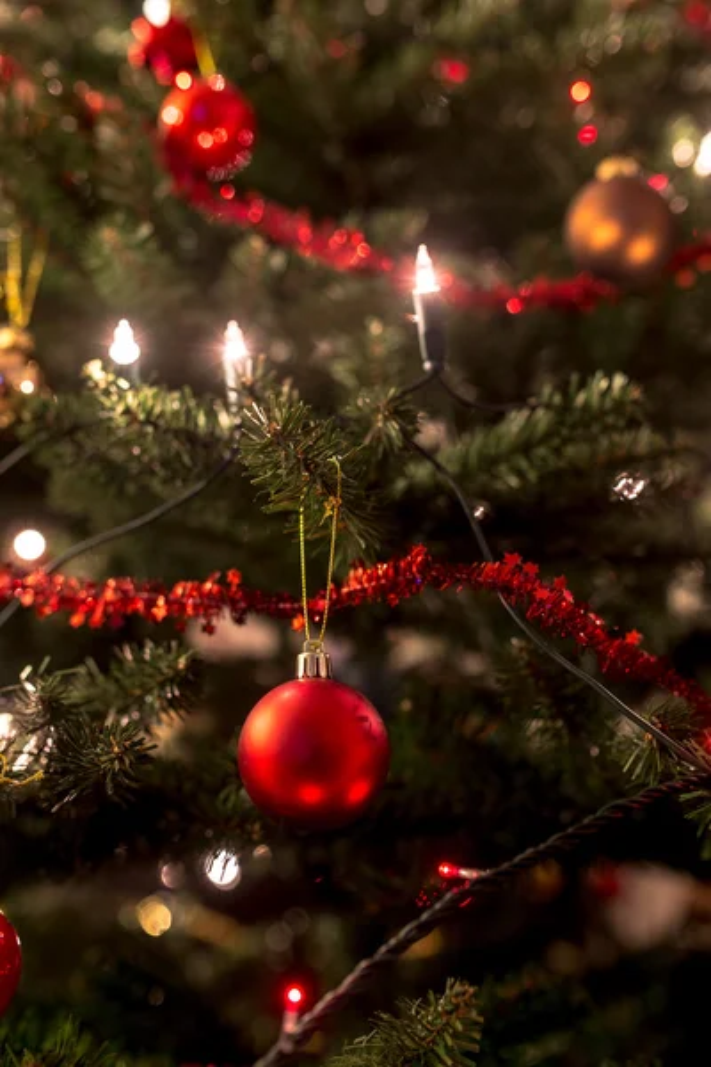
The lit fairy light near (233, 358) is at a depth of 59.9 cm.
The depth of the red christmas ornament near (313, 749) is 48.9 cm.
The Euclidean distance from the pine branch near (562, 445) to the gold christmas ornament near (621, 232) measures 22.2 cm.
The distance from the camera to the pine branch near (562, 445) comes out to 62.1 cm.
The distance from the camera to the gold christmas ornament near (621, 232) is 78.8 cm.
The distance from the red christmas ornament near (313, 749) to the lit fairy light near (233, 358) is 19.4 cm.
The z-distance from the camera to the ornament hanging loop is 52.8 cm.
